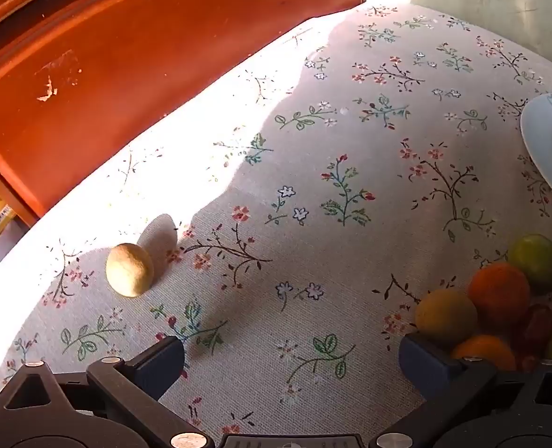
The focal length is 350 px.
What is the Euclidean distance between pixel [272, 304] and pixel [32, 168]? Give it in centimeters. Around 20.3cm, point to point.
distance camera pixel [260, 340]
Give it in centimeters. I'd say 15.9cm.
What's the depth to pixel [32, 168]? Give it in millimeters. Approximately 213mm.
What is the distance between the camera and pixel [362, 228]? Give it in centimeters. Roughly 18.8cm.
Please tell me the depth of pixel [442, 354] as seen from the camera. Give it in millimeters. Roughly 104mm from the viewpoint.
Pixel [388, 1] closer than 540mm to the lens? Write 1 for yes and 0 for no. 1
